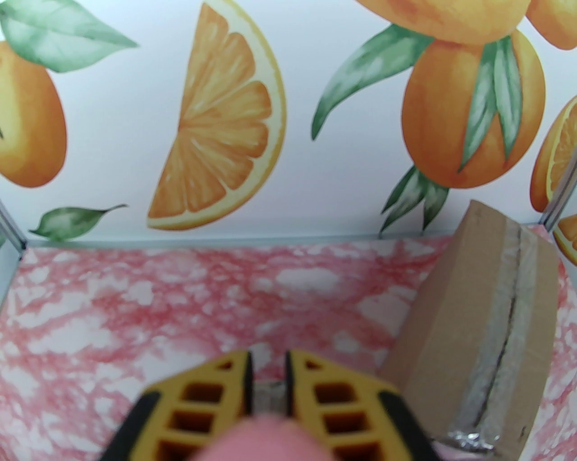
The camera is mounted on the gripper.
How far is pixel (60, 174) from me, looking through this camera, in m? Tell me briefly. Roughly 0.388 m.
Could you estimate how far pixel (76, 356) is from the camera, in m? Tell me briefly. Somewhere near 0.321 m.
Could you estimate how much farther pixel (154, 167) is from the camera than pixel (210, 392), in m? Tell me briefly. Around 0.314 m, I think.
distance from camera to pixel (102, 113), in m? Tell me briefly. Looks like 0.322 m.
What is the depth value of pixel (519, 156), in m? Tell me briefly. Depth: 0.341 m.
